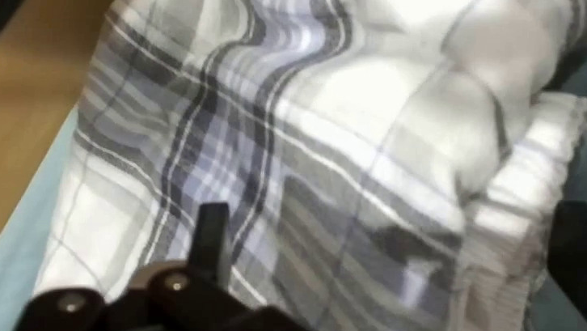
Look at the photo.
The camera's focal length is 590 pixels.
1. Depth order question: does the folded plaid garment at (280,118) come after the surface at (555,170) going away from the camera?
yes
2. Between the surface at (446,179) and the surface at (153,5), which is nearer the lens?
surface at (446,179)
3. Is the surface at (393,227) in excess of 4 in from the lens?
yes
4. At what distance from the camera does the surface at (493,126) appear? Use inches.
6.0
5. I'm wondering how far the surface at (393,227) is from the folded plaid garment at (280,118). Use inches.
2.3
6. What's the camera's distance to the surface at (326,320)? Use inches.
6.5
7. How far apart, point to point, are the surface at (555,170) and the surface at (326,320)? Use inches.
2.9
